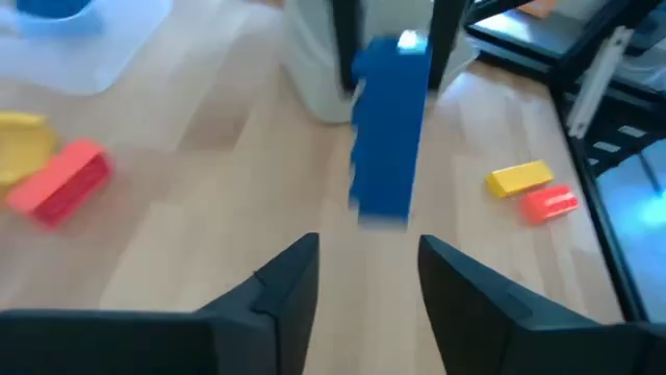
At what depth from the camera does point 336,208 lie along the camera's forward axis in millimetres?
328

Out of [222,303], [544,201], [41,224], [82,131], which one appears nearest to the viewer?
[222,303]

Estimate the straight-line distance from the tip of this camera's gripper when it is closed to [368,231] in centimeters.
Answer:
21.8

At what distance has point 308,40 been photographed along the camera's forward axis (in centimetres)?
34.3

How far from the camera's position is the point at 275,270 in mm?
77

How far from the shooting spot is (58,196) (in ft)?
0.80

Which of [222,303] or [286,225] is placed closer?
[222,303]

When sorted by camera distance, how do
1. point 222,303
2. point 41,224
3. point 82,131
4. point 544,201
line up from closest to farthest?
point 222,303, point 41,224, point 82,131, point 544,201

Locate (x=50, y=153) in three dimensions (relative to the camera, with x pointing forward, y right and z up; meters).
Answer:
(0.261, -0.224, 0.029)

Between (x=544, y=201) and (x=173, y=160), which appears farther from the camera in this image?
(x=544, y=201)

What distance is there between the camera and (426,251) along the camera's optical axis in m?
0.10

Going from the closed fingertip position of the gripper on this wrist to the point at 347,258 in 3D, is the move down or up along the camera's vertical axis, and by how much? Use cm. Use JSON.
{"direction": "down", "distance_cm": 4.2}

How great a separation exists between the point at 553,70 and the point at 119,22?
25.21 inches

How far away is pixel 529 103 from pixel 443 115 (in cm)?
18.2

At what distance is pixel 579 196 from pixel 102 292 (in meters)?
0.53

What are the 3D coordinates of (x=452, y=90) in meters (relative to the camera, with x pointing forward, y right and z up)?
(0.487, 0.169, 0.146)

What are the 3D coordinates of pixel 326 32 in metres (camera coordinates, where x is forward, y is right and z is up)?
(0.357, -0.011, 0.168)

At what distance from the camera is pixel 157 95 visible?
34.1cm

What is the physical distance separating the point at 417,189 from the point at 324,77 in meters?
0.15

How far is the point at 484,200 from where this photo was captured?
0.39m

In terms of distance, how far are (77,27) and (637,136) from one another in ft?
2.89

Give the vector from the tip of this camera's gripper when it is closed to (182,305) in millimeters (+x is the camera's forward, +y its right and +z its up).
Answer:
(138, -124, -66)

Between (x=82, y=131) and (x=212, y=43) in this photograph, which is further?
(x=212, y=43)

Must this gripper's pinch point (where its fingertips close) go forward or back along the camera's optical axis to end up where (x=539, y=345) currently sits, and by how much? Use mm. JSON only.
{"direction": "back", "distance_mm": 61}

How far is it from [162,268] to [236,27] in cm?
31.8

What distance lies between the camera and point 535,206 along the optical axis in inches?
15.02

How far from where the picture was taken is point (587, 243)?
399 mm
